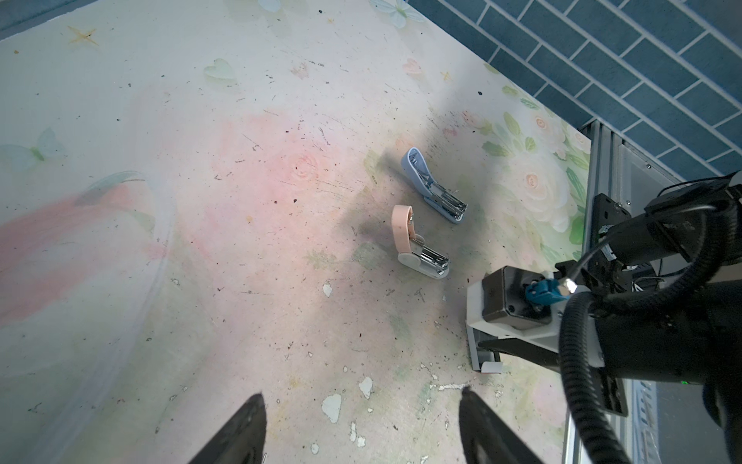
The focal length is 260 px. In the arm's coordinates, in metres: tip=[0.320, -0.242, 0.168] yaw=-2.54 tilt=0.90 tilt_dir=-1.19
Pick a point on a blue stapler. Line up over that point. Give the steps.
Blue stapler: at (436, 188)
Spot straight below the gripper: (310, 386)
Error right in the picture ≈ 0.145 m
Error up in the picture ≈ 0.212 m
Picture right, in the arm's axes = (cos(yaw), sin(yaw)) = (cos(-2.54), sin(-2.54)) = (-0.824, -0.566)
Picture up, in the arm's axes = (-sin(yaw), cos(yaw)) = (0.566, -0.824)
Move = error right · picture right + error up · picture up = 0.145 · (-0.824, -0.566) + 0.212 · (0.566, -0.824) = (0.001, -0.257) m
New position = tip + move = (0.320, -0.242) + (0.001, -0.257) = (0.321, -0.499) m
Distance to move = √(0.001² + (-0.257)²) = 0.257 m
Lined up already (within 0.02 m)? 0.257 ≥ 0.02, so no
